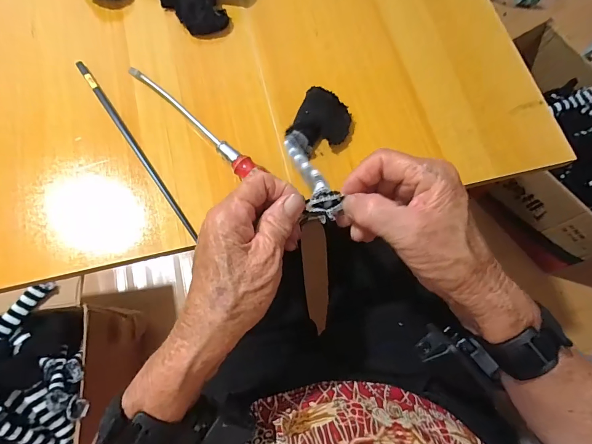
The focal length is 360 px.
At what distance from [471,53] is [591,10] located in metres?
1.08

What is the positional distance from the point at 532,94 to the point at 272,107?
283 millimetres

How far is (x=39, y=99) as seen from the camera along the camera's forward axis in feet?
1.19

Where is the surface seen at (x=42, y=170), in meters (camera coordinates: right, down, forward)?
(-0.240, -0.049, 0.338)

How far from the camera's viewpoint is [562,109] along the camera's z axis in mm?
749

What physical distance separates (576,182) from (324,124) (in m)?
0.69

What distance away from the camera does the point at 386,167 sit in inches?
9.76

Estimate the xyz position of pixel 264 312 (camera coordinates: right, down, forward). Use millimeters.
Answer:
(-20, 58, 229)

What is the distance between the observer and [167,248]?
1.066 feet

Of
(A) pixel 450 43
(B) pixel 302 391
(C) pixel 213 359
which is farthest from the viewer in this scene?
(A) pixel 450 43

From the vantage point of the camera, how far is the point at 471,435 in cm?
30.1

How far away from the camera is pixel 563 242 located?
746mm

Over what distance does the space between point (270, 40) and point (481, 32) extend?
0.782 ft

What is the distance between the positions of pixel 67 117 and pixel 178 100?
4.35 inches

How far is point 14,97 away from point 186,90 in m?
0.17

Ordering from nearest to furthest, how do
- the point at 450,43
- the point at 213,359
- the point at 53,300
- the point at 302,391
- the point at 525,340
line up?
the point at 213,359
the point at 525,340
the point at 302,391
the point at 450,43
the point at 53,300

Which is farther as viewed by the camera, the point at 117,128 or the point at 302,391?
the point at 117,128

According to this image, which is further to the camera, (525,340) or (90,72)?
(90,72)

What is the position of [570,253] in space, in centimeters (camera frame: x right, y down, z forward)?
(57.5, 6.5, 74.7)

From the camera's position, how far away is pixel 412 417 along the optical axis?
28.5 centimetres

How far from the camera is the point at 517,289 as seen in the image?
24.2 centimetres

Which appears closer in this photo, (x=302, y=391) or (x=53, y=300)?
(x=302, y=391)

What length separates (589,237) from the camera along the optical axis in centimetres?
69.1
